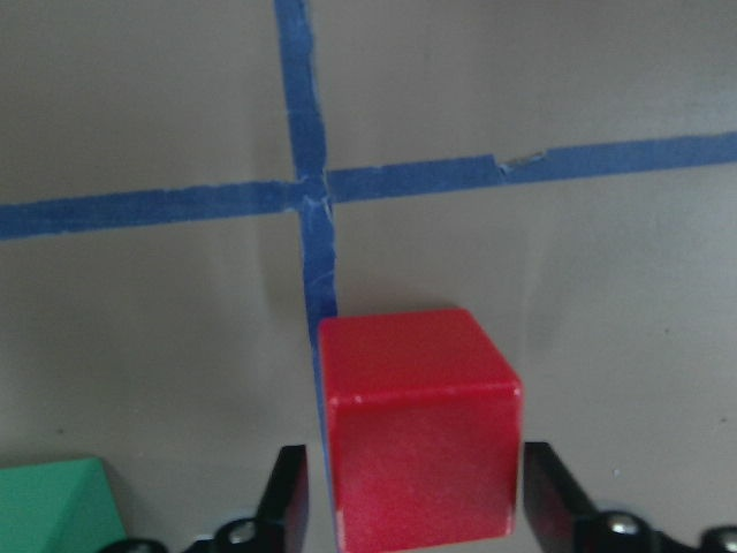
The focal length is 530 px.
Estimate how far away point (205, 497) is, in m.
0.190
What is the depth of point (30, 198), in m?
0.145
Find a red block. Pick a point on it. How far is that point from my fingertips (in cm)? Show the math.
Where the fingertips would meet: pixel (413, 470), depth: about 16.0 cm
Red block: pixel (423, 396), depth: about 13.3 cm
Ahead = object depth - fingertip depth = 13.3 - 16.0 = -2.7 cm
Right of the fingertips: about 0.0 cm
Down from the fingertips: about -2.8 cm
Total distance = sqrt(ahead^2 + right^2 + down^2) = sqrt((-2.7)^2 + 0.0^2 + (-2.8)^2) = 3.9 cm
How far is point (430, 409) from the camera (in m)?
0.132
